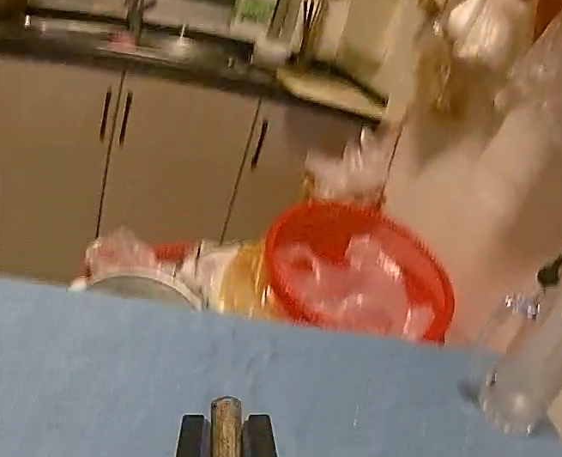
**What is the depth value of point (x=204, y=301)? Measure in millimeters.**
Around 870 mm.

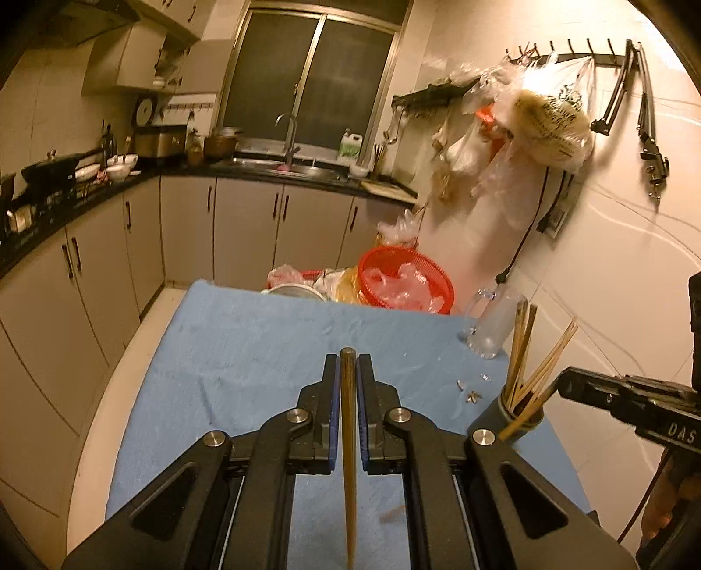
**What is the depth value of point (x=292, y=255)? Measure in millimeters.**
Around 1481 mm.

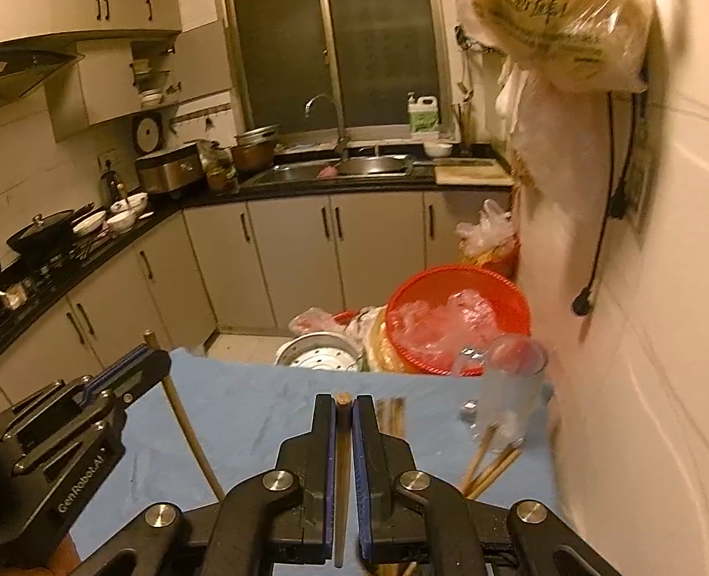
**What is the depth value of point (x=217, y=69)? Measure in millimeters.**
Around 1709 mm.

